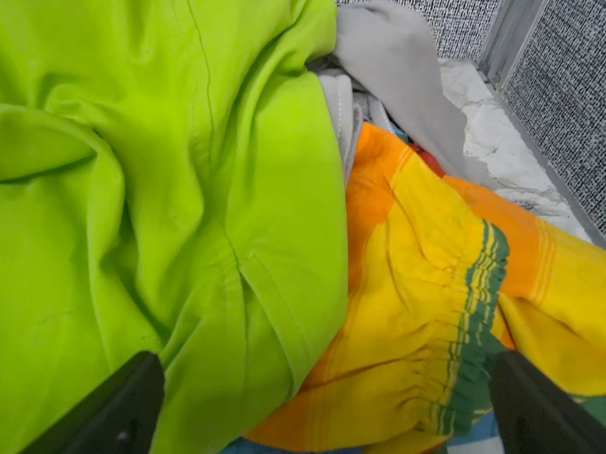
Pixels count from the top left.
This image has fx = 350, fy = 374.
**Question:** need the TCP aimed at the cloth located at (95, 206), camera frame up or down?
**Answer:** Up, as the camera sees it.

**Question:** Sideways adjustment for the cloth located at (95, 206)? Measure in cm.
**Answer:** From here, 8.1 cm left.

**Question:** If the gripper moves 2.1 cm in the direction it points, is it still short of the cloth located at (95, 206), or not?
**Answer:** Yes.

